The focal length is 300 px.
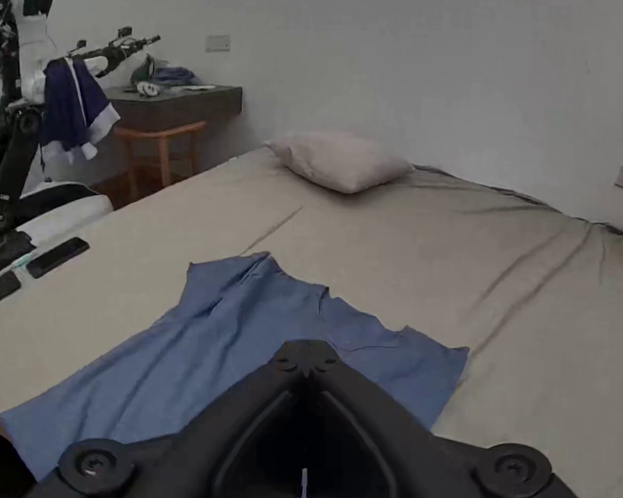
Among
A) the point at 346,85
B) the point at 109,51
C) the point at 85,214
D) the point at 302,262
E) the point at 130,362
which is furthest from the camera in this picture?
the point at 346,85

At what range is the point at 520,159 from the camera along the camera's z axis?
1077 mm

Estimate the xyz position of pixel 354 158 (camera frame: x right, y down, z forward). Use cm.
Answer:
(13.9, -29.1, 94.1)

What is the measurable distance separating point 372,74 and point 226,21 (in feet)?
2.833

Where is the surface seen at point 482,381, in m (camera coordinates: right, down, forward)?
(0.274, 0.222, 0.418)

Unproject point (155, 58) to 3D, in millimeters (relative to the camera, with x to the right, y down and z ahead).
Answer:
(-1048, -1238, 1566)

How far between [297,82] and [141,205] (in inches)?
38.01

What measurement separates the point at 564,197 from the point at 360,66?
1.115 metres

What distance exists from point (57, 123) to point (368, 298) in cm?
107.5

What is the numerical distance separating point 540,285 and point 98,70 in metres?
1.560

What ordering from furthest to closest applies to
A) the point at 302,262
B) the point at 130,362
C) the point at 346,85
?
the point at 346,85 > the point at 302,262 > the point at 130,362

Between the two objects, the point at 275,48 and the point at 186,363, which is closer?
the point at 186,363

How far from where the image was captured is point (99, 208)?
1.077m

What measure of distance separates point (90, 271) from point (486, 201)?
1.277 m

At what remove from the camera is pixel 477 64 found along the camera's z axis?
3.165 feet

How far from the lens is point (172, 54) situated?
1.510m

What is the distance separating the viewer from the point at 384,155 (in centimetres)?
102.3

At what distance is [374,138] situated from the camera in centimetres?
131.6

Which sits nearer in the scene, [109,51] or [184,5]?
[109,51]

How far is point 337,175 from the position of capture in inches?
35.39

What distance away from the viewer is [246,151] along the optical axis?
1.637m

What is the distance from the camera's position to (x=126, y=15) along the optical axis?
4.430 ft

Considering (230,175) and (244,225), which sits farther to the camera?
(230,175)
